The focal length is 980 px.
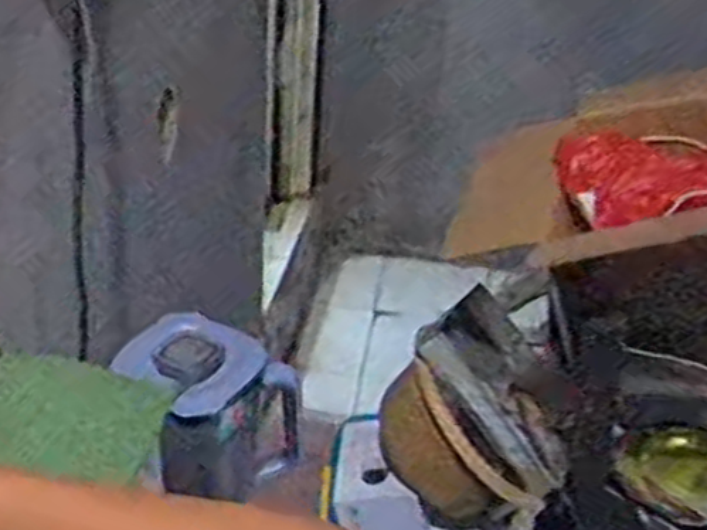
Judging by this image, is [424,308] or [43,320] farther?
[424,308]

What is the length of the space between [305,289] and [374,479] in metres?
1.022

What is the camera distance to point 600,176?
45.53 inches

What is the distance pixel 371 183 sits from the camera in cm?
270.3

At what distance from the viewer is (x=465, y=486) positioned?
1193mm

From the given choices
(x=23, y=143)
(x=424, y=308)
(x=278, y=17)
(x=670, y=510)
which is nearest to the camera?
(x=23, y=143)

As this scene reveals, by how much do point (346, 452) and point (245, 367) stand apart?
17.22 inches

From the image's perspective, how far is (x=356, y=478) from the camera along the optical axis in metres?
1.354

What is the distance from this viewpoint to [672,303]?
1.107 metres

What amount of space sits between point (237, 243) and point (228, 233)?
40mm

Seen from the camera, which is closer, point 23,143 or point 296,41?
point 23,143

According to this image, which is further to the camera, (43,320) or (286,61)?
(286,61)

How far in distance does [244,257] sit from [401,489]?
81.8 centimetres

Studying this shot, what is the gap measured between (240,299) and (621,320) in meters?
1.070

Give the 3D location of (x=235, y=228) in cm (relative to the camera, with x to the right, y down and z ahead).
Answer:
(-24.1, -7.4, 198.9)

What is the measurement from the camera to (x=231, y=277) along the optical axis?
6.643ft

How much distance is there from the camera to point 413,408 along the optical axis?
1187 mm

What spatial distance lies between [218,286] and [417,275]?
757 millimetres

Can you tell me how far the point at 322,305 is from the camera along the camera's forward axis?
7.692 feet

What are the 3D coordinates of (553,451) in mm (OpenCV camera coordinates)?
(253, 236, 1251)

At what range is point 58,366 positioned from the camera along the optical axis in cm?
66.5

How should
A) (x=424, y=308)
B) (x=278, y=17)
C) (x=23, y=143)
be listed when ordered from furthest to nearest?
(x=424, y=308) → (x=278, y=17) → (x=23, y=143)

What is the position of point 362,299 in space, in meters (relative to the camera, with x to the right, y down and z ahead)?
(0.021, 0.087, 2.449)
